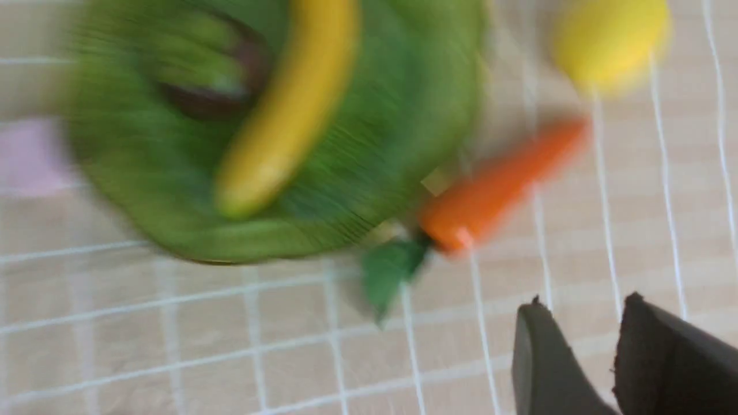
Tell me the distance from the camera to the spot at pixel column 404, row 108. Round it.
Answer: About 34cm
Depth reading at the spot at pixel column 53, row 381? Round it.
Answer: About 31cm
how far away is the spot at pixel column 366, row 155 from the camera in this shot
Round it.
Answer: About 33cm
